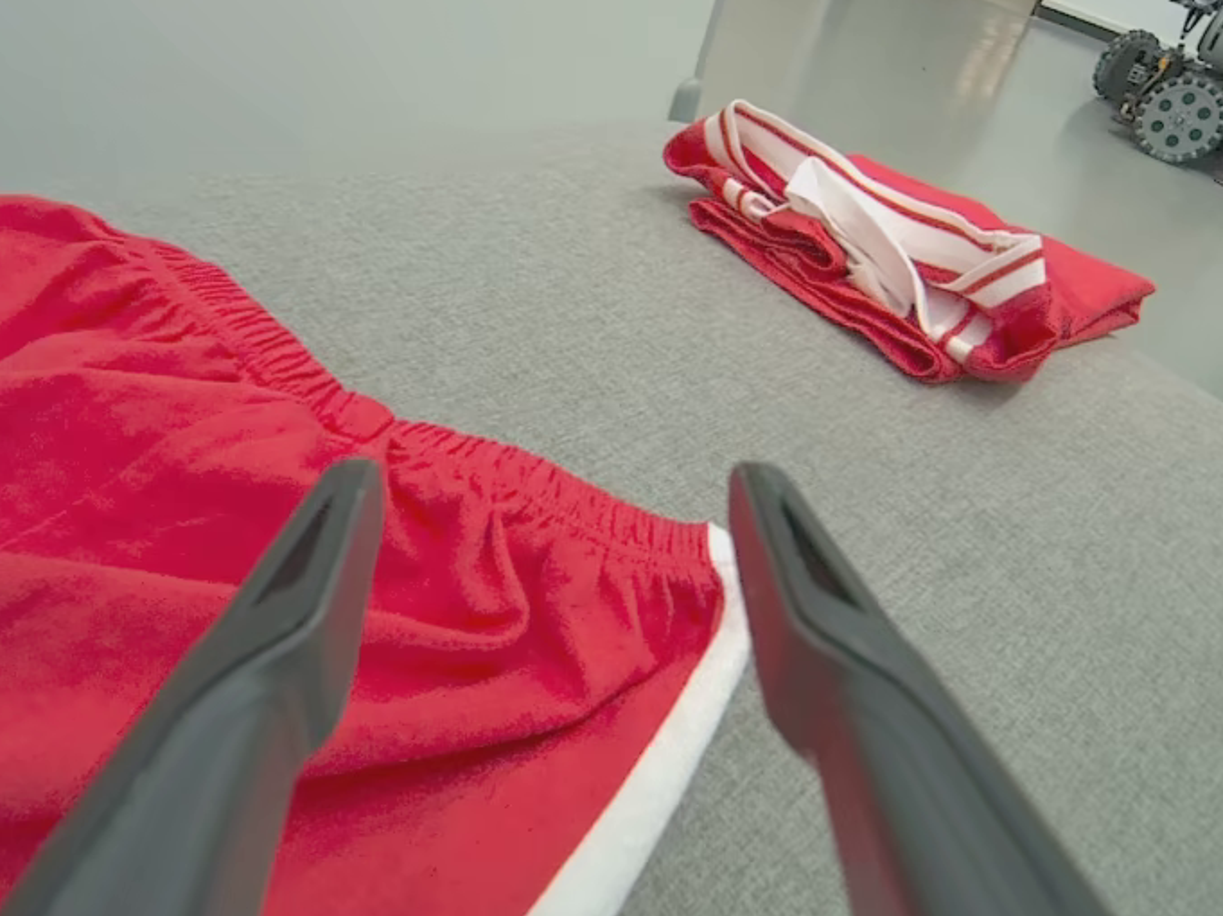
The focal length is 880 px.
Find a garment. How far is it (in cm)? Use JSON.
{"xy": [959, 291], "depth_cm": 33.9}
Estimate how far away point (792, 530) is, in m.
0.093
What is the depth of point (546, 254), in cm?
34.5
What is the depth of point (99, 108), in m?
0.640
